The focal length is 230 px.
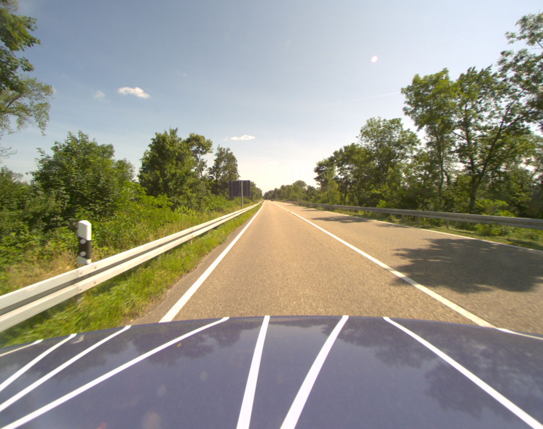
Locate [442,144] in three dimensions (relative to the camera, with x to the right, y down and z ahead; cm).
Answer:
(1282, -523, 1728)

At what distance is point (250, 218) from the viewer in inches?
759

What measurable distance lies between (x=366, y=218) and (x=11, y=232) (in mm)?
18298

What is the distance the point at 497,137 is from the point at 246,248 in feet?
70.5

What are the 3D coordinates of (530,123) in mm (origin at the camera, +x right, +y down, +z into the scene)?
(18626, -6582, 16648)

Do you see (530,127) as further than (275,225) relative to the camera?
Yes

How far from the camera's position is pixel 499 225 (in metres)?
8.28

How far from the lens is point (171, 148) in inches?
836

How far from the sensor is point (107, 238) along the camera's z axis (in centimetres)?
715

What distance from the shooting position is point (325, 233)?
10.8 meters

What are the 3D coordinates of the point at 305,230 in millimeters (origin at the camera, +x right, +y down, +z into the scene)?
(1754, 798, 12083)

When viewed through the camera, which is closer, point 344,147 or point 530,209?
point 530,209

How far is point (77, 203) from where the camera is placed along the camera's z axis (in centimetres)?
1046

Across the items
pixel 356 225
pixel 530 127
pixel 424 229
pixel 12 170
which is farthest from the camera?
pixel 12 170

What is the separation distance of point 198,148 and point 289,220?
32308mm

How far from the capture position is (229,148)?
44.5 m

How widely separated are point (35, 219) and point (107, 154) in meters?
16.3

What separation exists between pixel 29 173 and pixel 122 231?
17383 millimetres

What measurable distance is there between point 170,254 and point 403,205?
20.9 m

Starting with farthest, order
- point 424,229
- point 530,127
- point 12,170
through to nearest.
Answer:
1. point 12,170
2. point 530,127
3. point 424,229

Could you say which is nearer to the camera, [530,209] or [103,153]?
[103,153]

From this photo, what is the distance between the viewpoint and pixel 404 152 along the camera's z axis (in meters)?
30.0

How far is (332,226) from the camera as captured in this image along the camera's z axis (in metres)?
13.4
